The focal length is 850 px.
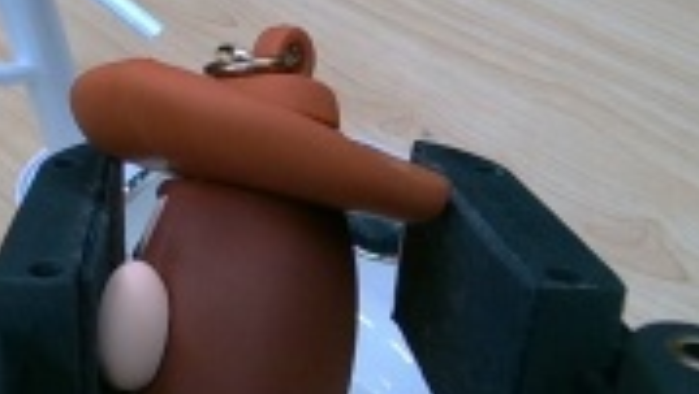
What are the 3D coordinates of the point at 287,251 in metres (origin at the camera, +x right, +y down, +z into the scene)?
(-0.007, 0.006, 0.090)

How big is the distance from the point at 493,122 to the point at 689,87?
0.083 meters

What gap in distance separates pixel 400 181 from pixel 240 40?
12.97 inches

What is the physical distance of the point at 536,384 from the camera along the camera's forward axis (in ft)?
0.267

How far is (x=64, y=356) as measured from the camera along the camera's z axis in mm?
73

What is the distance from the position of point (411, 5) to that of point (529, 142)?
0.101 m

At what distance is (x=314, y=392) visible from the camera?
0.302ft

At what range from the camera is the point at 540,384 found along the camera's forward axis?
0.082 metres

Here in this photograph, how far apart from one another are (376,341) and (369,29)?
0.183 meters

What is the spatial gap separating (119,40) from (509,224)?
35.7cm

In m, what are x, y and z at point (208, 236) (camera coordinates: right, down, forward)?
(-0.015, 0.004, 0.088)

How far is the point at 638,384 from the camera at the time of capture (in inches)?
2.90

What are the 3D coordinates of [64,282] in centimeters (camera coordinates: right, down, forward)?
(-2.5, 0.8, 7.2)

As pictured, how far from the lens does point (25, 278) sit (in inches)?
2.81

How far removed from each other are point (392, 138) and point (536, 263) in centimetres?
28.8

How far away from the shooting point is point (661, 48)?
1.315ft

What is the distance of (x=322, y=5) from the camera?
42.5 cm

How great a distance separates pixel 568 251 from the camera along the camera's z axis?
0.278 ft
